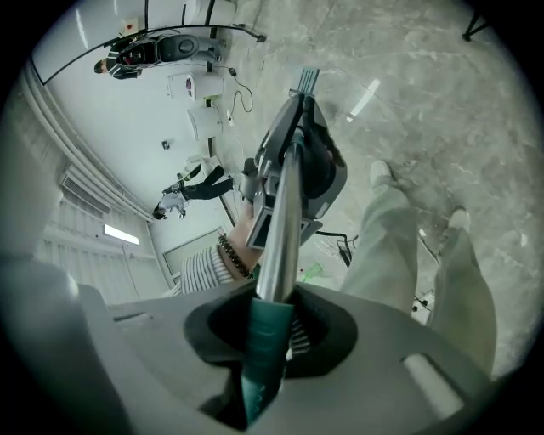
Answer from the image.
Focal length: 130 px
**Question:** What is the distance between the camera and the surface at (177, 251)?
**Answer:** 132 inches.

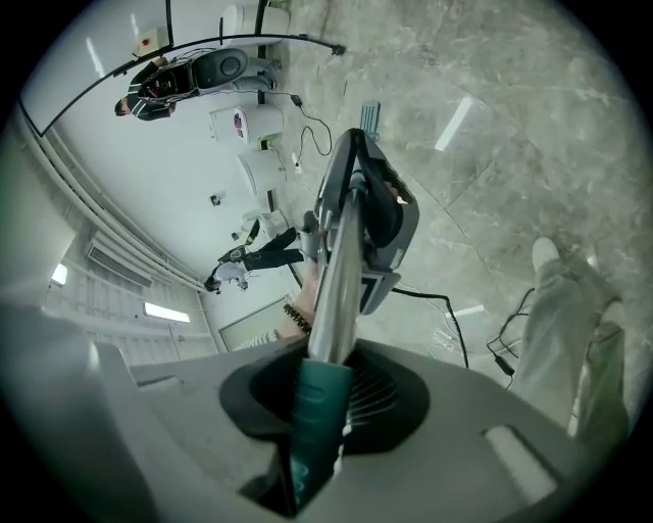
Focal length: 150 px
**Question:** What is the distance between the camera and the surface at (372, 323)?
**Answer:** 58 inches.

